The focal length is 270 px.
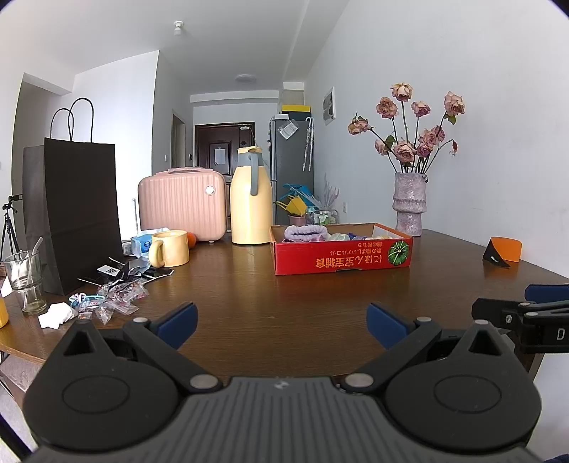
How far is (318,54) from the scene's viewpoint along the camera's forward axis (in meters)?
2.745

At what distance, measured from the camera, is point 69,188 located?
42.2cm

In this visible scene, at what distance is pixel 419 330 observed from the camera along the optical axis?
0.082 metres

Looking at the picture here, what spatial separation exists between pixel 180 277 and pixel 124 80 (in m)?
3.279

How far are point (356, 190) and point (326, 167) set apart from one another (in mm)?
935

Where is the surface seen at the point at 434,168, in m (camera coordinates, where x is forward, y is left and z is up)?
(1.036, -0.682, 0.312)

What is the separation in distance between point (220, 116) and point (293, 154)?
7.609 feet

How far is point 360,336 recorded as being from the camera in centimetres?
32.3

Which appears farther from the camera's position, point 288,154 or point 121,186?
point 288,154

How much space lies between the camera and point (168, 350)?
2.74 inches

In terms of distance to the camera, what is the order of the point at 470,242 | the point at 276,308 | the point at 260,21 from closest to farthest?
the point at 276,308, the point at 470,242, the point at 260,21

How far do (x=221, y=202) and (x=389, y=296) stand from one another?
1.988 ft

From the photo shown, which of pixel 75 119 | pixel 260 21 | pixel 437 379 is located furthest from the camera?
pixel 75 119

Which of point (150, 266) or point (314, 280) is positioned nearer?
point (314, 280)

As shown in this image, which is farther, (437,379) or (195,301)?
(195,301)

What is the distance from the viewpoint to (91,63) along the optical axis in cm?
222.0

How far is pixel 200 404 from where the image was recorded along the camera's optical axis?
4.7 centimetres

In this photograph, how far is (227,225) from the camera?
0.925 meters

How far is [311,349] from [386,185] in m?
1.467

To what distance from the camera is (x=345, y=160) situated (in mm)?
2241

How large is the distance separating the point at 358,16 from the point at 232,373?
234.0 cm

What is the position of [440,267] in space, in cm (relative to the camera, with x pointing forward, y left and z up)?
(56.6, -38.5, -7.3)

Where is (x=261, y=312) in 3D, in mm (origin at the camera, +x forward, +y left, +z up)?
(400, 33, -115)
